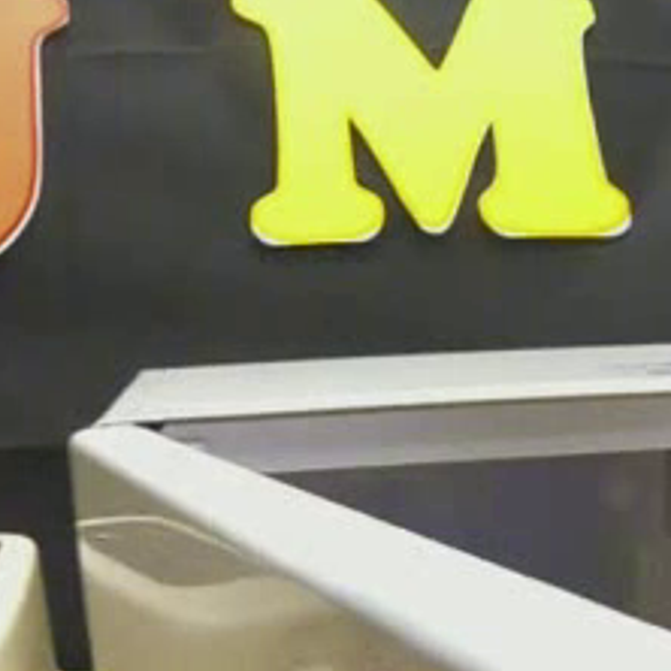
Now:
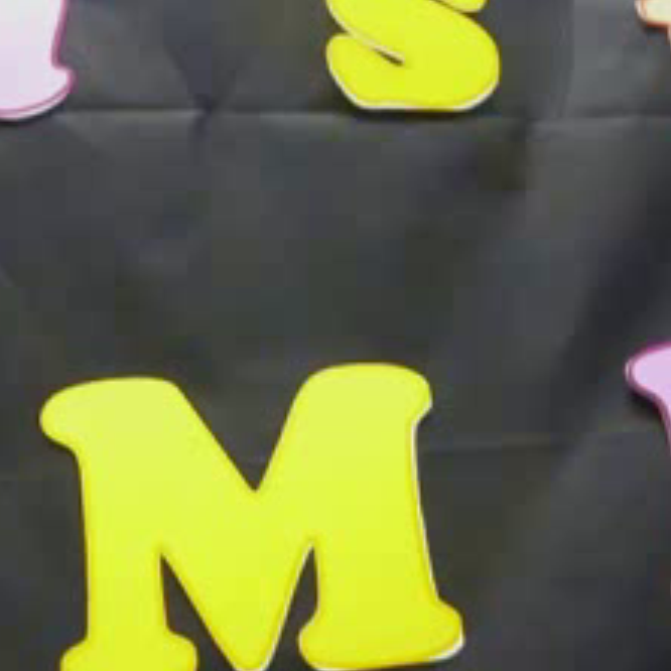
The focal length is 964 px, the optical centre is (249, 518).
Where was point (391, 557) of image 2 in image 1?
[564, 141]
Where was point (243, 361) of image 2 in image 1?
out of view
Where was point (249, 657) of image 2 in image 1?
[433, 215]
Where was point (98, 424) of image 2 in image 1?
[286, 7]
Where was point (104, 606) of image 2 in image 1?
[294, 160]
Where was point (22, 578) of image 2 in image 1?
[213, 135]
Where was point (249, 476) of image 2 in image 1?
[431, 57]
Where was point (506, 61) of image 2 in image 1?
out of view
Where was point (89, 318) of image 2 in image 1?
out of view
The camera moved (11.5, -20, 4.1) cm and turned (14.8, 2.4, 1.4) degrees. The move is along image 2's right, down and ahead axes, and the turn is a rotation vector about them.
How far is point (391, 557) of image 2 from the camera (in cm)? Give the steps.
Match in image 1: (564, 141)
Lens distortion: too large to triangulate
Depth ≈ 80.0 cm
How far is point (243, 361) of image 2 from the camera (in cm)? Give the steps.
Match in image 1: out of view, so can't triangulate
Depth ≈ 80.8 cm
